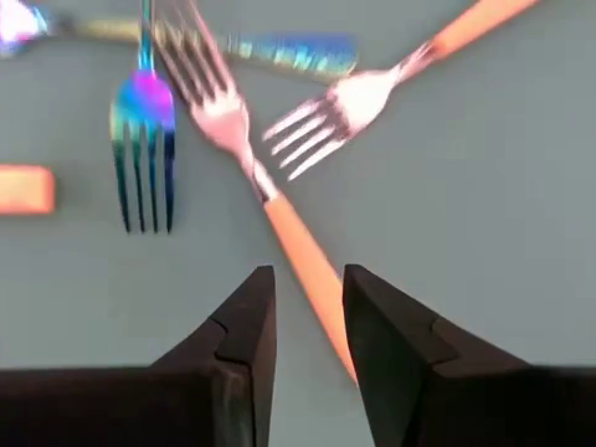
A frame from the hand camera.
Query: distance camera pixel <62, 416>
Answer in cm.
Result: 3.4
Query: Which sits further from the lens, pixel <422, 430> or pixel <442, 198>?
Result: pixel <442, 198>
Query: How far is the orange-handled fork near <297, 253> to pixel <234, 80>? Answer in cm.
Result: 8.3
Query: Range to the orange-handled fork near <297, 253>? Answer in cm.
Result: 18.0
Query: what is distance of pixel <478, 184> to the camera
Answer in cm.
Result: 20.3
Query: Range to pixel <284, 54>? Answer in cm.
Result: 18.1
